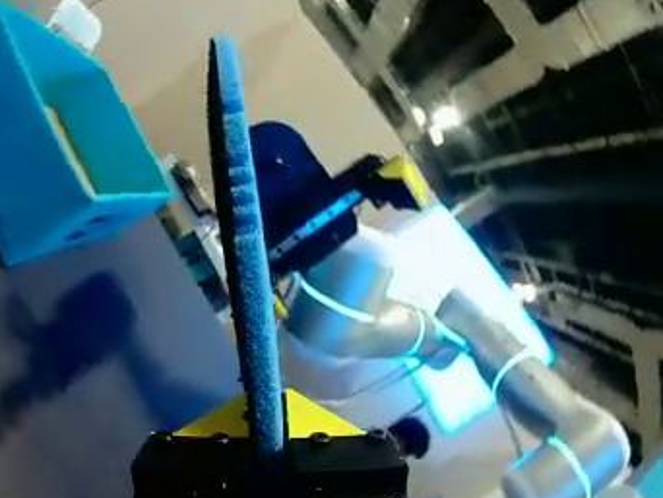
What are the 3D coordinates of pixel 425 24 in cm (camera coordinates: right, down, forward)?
(145.6, -319.0, 517.9)

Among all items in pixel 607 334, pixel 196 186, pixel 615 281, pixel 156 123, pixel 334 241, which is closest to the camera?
pixel 334 241

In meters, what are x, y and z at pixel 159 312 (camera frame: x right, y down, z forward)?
(-0.314, 0.121, 0.704)

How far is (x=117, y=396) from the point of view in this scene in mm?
436

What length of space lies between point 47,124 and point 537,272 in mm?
7078

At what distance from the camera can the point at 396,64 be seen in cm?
617.3

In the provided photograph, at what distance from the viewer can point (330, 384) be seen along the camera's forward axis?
230.9 centimetres

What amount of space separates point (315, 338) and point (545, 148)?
5.427m

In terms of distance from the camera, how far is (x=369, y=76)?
632.8 cm

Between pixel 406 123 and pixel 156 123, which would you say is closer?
pixel 156 123

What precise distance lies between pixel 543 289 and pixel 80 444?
7160mm

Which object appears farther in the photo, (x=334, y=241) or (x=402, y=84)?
(x=402, y=84)

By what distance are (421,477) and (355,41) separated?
6.122 metres

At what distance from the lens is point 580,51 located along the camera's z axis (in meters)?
3.455

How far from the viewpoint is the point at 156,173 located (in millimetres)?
690

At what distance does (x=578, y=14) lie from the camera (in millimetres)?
3177

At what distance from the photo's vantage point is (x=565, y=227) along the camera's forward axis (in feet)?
17.239

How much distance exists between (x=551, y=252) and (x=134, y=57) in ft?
19.894

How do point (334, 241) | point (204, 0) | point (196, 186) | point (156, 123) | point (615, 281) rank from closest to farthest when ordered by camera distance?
point (334, 241) → point (196, 186) → point (204, 0) → point (156, 123) → point (615, 281)

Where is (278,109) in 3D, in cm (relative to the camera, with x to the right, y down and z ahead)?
(-32.5, -89.0, 249.4)

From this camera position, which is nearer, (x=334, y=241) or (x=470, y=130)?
(x=334, y=241)

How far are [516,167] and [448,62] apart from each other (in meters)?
1.789

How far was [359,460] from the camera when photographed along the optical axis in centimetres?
7.5
